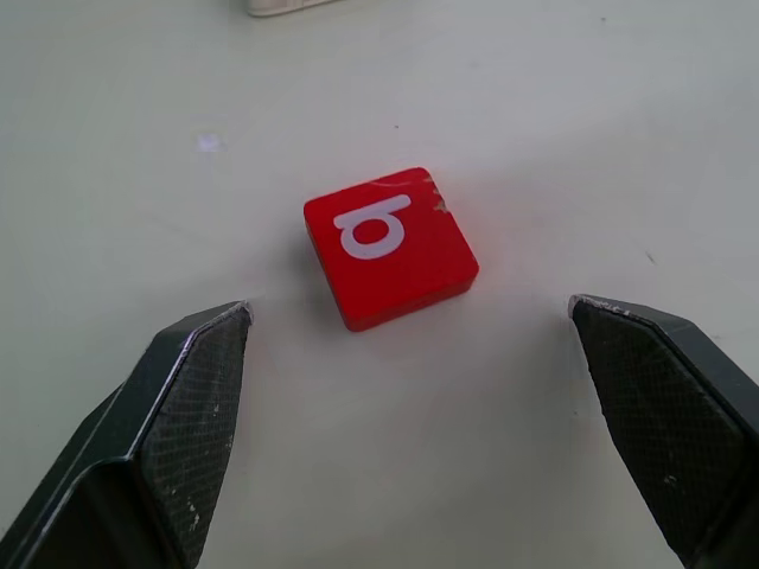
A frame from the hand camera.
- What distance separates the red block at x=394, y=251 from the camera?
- It's about 10 cm away.
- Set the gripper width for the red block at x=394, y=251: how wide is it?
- Probably around 3 cm.
